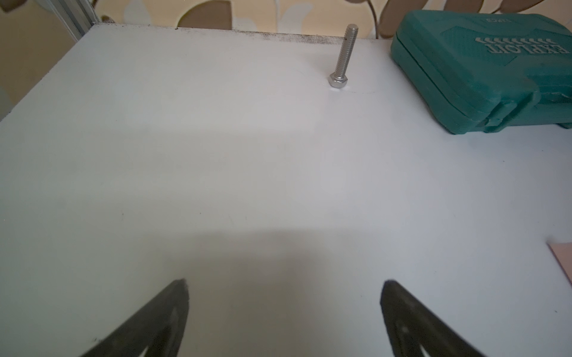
I'm trying to tell which is farther from the camera, the spot at pixel (380, 94) or the spot at pixel (340, 225).
the spot at pixel (380, 94)
How far off is the spot at pixel (105, 260) from the spot at pixel (426, 73)?
Somewhere around 374 mm.
What's the distance from my viewpoint to the spot at pixel (137, 167)?
Maybe 183 mm.
